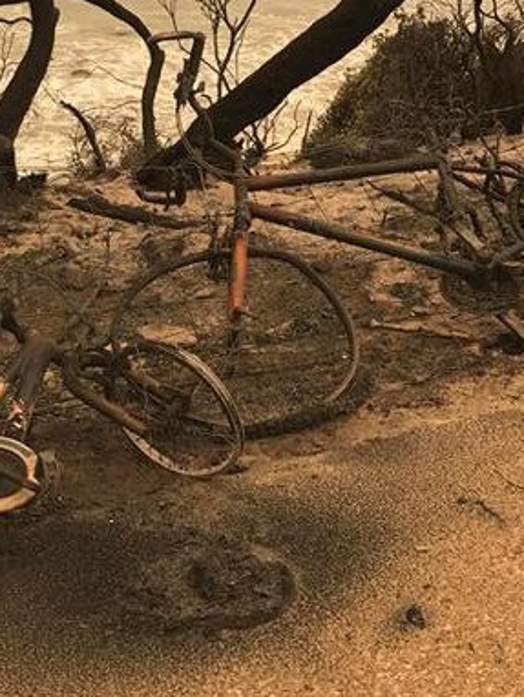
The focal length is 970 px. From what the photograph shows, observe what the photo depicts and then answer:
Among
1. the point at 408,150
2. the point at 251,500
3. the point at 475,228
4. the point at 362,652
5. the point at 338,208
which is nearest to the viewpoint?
the point at 362,652

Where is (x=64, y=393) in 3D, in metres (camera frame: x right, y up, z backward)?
(-0.93, -0.21, -4.59)

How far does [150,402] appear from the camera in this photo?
3995mm

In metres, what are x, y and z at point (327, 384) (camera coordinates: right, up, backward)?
(0.31, -0.16, -4.71)

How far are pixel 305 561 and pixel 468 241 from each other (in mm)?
2030

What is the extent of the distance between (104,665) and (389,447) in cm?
163

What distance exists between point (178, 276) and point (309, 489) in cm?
205

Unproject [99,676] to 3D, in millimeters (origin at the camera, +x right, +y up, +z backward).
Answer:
(-515, -1014, -3184)

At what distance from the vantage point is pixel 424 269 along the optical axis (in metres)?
5.92

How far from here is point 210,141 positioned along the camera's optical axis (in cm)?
459

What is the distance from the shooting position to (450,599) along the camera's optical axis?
352 centimetres

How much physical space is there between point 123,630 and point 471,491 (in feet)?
4.96

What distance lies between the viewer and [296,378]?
4.76 metres

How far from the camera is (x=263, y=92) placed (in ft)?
21.2

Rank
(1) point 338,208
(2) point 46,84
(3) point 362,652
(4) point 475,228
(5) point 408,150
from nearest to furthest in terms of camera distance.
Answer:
(3) point 362,652
(4) point 475,228
(1) point 338,208
(5) point 408,150
(2) point 46,84

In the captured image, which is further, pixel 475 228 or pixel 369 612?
pixel 475 228

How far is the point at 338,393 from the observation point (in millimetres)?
4515

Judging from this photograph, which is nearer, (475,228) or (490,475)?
(490,475)

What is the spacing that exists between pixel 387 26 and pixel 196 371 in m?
19.2

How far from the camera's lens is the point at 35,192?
7.19 meters

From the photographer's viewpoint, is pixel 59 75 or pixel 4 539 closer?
pixel 4 539

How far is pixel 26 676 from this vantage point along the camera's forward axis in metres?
3.16

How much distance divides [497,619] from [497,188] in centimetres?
272
